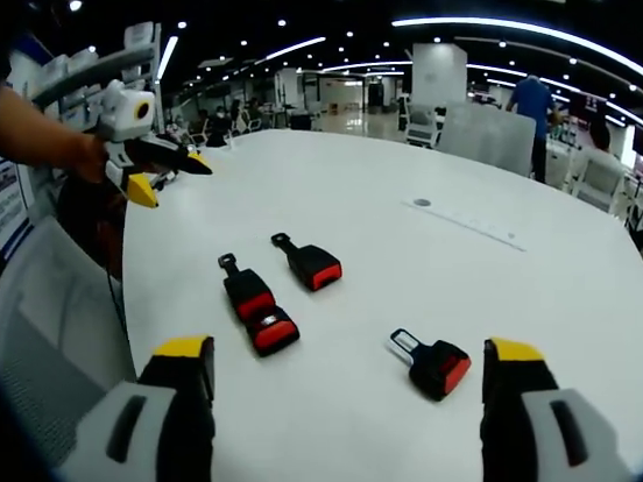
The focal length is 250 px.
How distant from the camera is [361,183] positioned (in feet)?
2.086

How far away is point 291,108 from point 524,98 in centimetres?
520.1

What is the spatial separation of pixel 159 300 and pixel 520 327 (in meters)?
0.501

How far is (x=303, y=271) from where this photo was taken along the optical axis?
31.3 cm

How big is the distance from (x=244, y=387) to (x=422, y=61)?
6.201 m

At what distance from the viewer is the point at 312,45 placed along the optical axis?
16.066ft

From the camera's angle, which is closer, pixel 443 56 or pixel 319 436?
pixel 319 436

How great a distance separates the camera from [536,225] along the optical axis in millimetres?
414

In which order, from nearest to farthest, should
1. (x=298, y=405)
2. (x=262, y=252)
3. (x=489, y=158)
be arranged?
1. (x=298, y=405)
2. (x=262, y=252)
3. (x=489, y=158)

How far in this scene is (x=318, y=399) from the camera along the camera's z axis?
194mm

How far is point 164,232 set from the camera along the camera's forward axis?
48.1 centimetres

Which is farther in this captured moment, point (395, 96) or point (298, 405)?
point (395, 96)

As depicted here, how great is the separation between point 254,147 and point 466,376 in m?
1.294

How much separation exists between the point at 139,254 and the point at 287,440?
455 mm

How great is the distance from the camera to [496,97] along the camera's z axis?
177.18 inches

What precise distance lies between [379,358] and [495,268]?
9.72 inches

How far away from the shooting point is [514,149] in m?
0.743

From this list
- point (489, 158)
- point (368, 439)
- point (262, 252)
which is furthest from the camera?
point (489, 158)

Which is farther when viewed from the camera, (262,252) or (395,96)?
(395,96)

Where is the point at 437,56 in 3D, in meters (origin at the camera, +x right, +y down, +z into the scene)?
(2.508, -4.122, 3.856)

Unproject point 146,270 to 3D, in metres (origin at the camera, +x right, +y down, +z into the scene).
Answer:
(-0.324, 0.057, 0.366)

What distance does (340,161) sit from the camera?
84.0 centimetres

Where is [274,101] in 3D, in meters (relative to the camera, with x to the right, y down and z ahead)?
(-1.338, -3.750, 5.812)
